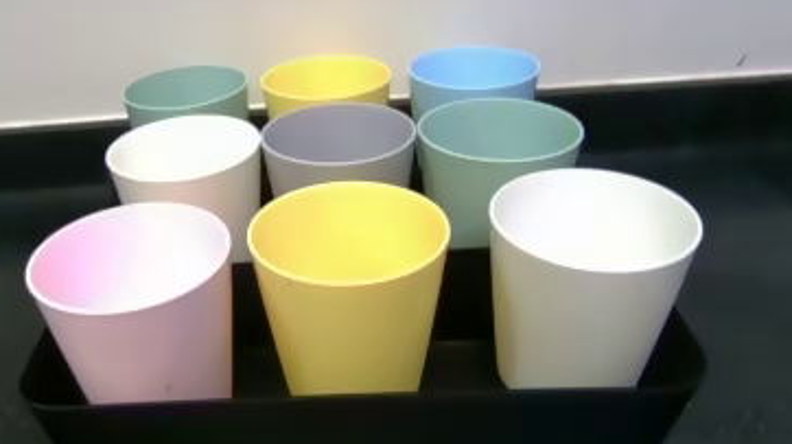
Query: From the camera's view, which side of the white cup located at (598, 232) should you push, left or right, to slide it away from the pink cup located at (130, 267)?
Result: left
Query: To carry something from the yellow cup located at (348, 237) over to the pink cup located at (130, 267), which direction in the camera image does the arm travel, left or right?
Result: left
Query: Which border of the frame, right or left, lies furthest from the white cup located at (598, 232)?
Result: left
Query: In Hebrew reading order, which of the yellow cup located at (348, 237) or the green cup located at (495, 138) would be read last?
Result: the yellow cup
